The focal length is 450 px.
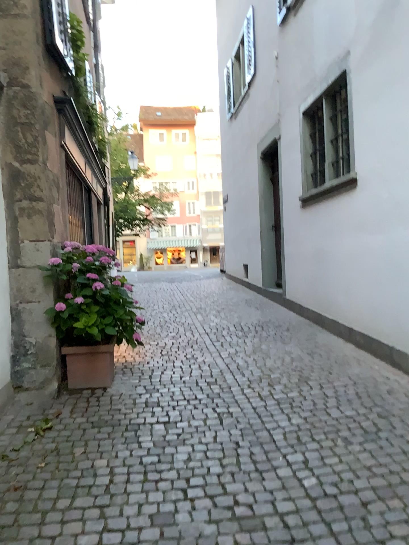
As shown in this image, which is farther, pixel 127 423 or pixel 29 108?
pixel 29 108

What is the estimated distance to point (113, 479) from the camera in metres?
2.55

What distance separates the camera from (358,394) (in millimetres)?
3611

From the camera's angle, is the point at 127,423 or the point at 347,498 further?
the point at 127,423

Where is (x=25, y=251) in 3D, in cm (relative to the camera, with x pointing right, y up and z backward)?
(-151, 13, -383)

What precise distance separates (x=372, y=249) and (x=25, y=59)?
369cm

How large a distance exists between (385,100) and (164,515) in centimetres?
388

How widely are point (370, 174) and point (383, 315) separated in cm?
141

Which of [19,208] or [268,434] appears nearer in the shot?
[268,434]

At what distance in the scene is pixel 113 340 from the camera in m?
4.23

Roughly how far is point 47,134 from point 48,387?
2.22 m

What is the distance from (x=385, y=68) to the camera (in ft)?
13.6

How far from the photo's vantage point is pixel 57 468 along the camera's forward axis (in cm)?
266

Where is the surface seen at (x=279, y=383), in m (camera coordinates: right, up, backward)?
(0.66, -1.03, -3.98)

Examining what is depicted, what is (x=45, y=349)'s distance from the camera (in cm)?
390

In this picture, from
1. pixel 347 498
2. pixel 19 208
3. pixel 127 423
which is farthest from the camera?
pixel 19 208

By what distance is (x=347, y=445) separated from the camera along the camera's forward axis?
112 inches

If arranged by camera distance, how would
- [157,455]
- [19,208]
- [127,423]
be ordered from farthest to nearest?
[19,208], [127,423], [157,455]

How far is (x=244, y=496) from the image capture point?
7.80ft

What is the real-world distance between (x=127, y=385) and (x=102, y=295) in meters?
0.84

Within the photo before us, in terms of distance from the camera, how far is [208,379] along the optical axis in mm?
4184

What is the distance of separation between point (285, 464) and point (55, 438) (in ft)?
5.01

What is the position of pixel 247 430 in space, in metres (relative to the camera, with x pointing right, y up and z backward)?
(0.30, -1.13, -3.13)
